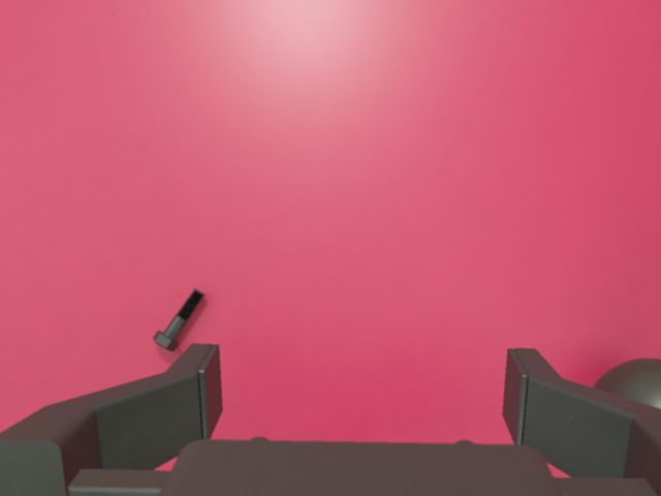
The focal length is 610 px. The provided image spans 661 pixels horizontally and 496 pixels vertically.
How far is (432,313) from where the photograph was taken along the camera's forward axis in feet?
0.716

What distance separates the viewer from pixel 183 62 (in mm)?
233

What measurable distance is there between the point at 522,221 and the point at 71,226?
0.538 feet

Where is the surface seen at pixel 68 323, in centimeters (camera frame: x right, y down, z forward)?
(-9.2, 2.7, 21.9)

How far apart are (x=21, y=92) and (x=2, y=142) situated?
0.065ft

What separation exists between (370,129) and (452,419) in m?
0.109

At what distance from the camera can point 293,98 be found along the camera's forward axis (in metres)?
0.231

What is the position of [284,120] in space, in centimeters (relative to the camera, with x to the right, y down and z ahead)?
(-1.7, -4.8, 23.0)

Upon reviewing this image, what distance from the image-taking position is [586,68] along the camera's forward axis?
23.2 centimetres

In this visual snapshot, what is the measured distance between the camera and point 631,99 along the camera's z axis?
230mm

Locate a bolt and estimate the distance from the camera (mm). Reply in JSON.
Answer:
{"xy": [178, 322], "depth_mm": 212}

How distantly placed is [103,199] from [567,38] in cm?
18.6

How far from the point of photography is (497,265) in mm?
221

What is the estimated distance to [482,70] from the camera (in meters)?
0.232

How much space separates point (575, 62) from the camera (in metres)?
0.232
